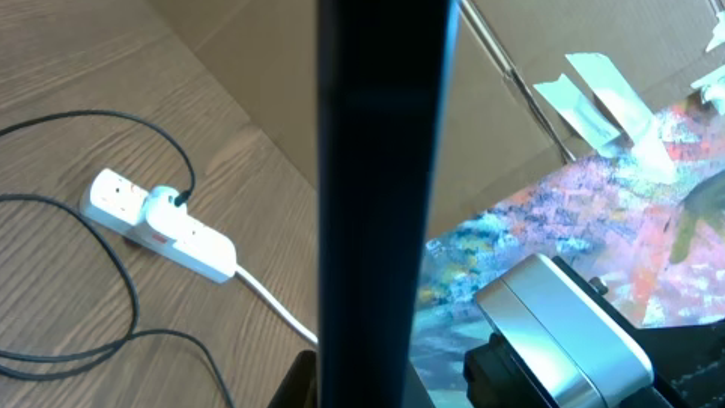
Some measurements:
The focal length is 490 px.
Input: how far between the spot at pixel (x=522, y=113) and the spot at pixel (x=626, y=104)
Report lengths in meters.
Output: around 0.181 meters
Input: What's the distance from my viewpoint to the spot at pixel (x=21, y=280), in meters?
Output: around 0.421 meters
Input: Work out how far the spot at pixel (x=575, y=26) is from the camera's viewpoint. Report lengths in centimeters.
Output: around 84.7 centimeters
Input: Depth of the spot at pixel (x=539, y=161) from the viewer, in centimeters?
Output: around 97.2 centimeters
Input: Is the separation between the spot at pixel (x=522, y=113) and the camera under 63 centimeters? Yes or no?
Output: no
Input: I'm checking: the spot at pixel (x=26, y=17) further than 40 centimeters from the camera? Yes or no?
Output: yes
